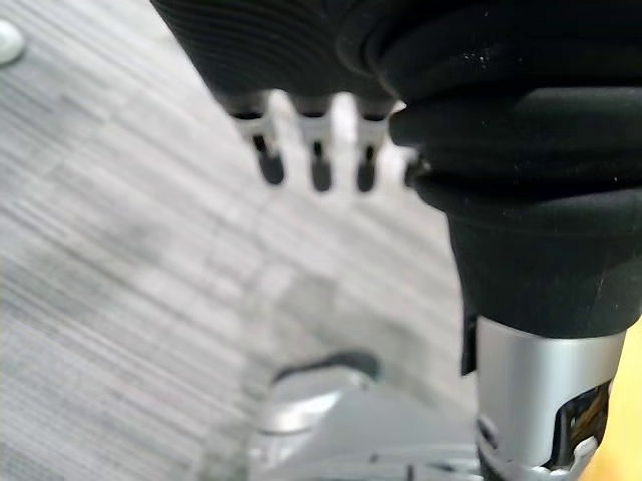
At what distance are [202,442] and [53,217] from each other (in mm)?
414

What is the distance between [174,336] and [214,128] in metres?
0.383

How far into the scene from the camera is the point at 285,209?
0.575 metres

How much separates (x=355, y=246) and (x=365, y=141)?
450mm

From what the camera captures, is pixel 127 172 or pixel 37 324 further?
pixel 127 172

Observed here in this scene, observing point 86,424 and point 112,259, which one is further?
point 112,259

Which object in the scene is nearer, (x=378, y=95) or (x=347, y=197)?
(x=378, y=95)

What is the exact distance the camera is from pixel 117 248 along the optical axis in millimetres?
486

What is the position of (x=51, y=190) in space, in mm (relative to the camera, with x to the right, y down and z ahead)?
(-445, -95, 484)

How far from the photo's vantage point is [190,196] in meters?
0.536

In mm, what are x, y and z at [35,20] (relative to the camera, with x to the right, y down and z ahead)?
(-555, -433, 555)

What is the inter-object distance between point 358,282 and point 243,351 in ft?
0.769

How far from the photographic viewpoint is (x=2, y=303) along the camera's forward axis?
0.430 m

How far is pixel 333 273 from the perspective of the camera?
56.4 centimetres

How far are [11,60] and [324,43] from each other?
2.530ft

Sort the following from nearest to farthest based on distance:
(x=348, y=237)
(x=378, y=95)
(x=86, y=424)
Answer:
(x=378, y=95)
(x=86, y=424)
(x=348, y=237)

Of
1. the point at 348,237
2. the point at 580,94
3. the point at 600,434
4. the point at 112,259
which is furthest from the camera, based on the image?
the point at 348,237

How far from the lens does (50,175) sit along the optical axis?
0.489 meters

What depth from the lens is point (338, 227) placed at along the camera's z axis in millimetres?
592

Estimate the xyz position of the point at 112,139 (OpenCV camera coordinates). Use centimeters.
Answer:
(-37.8, -19.3, 52.9)

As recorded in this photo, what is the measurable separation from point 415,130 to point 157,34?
771 mm

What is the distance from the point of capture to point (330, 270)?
1.854 feet

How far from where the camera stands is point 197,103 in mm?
588
